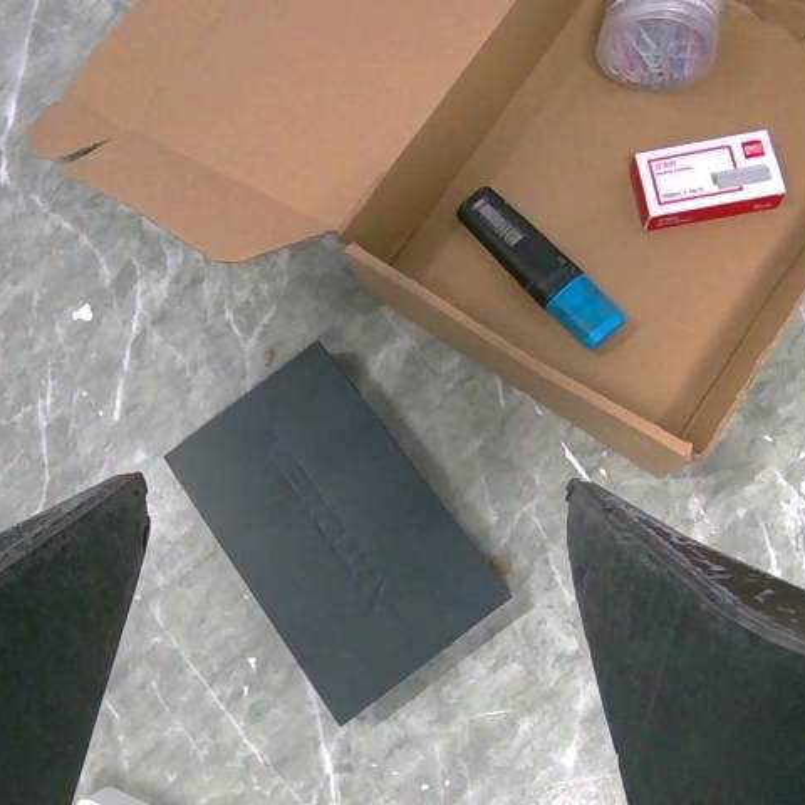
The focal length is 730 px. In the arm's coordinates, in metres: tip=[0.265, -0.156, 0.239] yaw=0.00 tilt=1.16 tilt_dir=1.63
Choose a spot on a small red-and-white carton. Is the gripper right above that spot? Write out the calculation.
Small red-and-white carton: pixel (708, 180)
Going straight down, the gripper lands at: (424, 555)
Error right in the picture ≈ 0.147 m
Error up in the picture ≈ 0.189 m
Picture right, in the arm's axes = (cos(yaw), sin(yaw)) = (cos(0.00), sin(0.00)) = (1.000, 0.000)
Picture up, in the arm's axes = (-sin(yaw), cos(yaw)) = (0.000, 1.000)
Move = error right · picture right + error up · picture up = 0.147 · (1.000, 0.000) + 0.189 · (0.000, 1.000) = (0.147, 0.189) m
New position = tip + move = (0.265, -0.156) + (0.147, 0.189) = (0.412, 0.033) m
Distance to move = √(0.147² + 0.189²) = 0.239 m
Lined up (within 0.02 m)? 0.239 ≥ 0.02, so no
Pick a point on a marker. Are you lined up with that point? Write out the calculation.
Marker: pixel (530, 259)
Going straight down, the gripper lands at: (424, 555)
Error right in the picture ≈ 0.055 m
Error up in the picture ≈ 0.150 m
Picture right, in the arm's axes = (cos(yaw), sin(yaw)) = (cos(0.00), sin(0.00)) = (1.000, 0.000)
Picture up, in the arm's axes = (-sin(yaw), cos(yaw)) = (0.000, 1.000)
Move = error right · picture right + error up · picture up = 0.055 · (1.000, 0.000) + 0.150 · (0.000, 1.000) = (0.055, 0.150) m
New position = tip + move = (0.265, -0.156) + (0.055, 0.150) = (0.320, -0.006) m
Distance to move = √(0.055² + 0.150²) = 0.160 m
Lined up (within 0.02 m)? 0.160 ≥ 0.02, so no
